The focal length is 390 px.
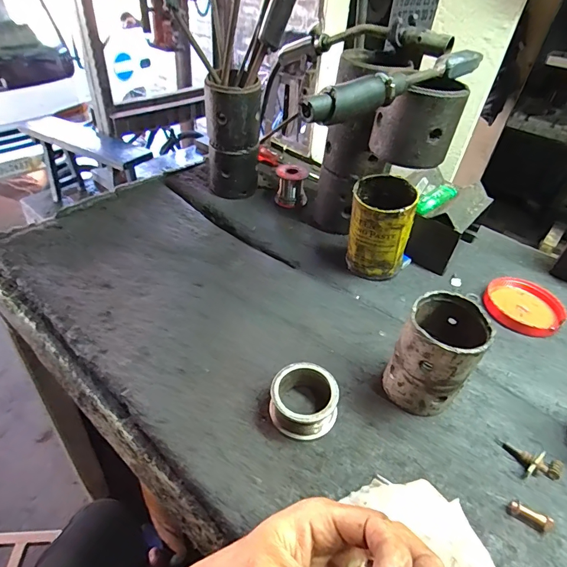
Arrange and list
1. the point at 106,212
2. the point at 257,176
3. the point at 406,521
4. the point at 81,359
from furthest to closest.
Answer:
1. the point at 257,176
2. the point at 106,212
3. the point at 81,359
4. the point at 406,521

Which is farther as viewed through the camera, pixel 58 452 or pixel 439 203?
pixel 58 452

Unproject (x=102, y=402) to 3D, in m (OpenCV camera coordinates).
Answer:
(-0.185, 0.122, 0.397)

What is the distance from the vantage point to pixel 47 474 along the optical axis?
1086 millimetres

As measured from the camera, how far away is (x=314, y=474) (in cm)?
33.3

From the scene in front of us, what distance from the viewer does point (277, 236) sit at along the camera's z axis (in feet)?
1.942

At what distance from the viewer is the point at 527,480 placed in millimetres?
337

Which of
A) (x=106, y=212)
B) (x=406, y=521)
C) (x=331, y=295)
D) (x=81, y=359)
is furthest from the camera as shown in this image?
(x=106, y=212)

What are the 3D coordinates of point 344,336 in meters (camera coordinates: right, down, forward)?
(0.070, 0.061, 0.445)

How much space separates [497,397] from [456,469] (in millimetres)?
97

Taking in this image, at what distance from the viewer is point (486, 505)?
0.321 meters

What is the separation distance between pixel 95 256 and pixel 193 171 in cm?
25.2

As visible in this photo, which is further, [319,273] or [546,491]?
[319,273]

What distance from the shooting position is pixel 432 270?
0.536m

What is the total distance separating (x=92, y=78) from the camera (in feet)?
7.619

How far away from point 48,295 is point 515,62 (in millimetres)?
981

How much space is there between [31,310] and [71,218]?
0.546 ft

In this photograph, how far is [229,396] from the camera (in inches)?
15.15

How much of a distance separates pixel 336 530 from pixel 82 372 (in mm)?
309

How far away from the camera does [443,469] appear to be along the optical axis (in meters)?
0.341

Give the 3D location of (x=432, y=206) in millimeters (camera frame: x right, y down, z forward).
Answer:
(196, -102, 513)

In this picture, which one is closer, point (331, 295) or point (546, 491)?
point (546, 491)

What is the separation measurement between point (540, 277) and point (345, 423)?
0.379 metres
